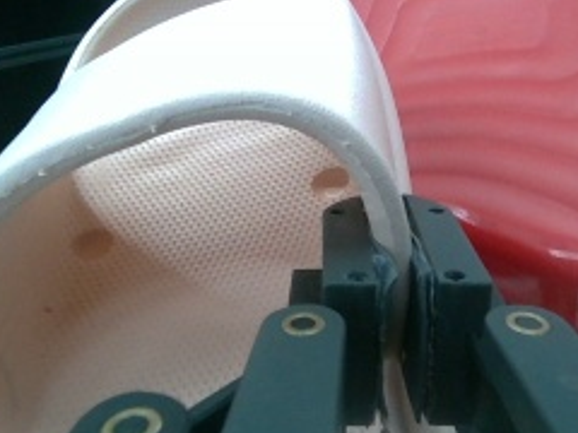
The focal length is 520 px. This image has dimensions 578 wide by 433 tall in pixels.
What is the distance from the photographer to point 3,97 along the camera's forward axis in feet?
3.560

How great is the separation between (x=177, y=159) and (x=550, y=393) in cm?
14.6

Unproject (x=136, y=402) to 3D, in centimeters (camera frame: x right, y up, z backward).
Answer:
(-1.8, -2.2, -6.4)

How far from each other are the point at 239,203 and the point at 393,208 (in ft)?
0.305

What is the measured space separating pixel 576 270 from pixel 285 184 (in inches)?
3.65

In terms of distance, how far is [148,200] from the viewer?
0.178 metres

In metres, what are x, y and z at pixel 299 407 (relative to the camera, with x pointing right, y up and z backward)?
(0.001, -0.022, -0.059)

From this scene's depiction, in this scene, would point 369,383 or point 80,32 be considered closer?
point 369,383

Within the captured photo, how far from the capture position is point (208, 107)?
88mm

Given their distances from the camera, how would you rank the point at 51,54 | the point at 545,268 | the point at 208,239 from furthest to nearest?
the point at 51,54 → the point at 208,239 → the point at 545,268

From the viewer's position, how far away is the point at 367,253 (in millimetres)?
88

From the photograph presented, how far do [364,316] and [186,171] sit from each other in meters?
0.114

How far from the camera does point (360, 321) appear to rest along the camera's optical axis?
8.1 centimetres

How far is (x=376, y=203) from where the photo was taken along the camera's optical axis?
9.2 centimetres

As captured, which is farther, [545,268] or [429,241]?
[545,268]

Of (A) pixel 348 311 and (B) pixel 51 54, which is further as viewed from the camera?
(B) pixel 51 54

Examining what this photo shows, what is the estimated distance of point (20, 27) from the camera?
1115mm

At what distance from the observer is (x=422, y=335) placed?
3.16 inches

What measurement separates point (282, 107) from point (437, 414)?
0.056 meters

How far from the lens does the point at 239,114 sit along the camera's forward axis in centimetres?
8.9

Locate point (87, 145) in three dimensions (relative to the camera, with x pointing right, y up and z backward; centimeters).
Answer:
(-3.4, 1.2, -9.2)

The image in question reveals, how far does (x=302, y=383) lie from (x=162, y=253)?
122mm

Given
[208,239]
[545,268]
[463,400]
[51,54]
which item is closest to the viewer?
[463,400]
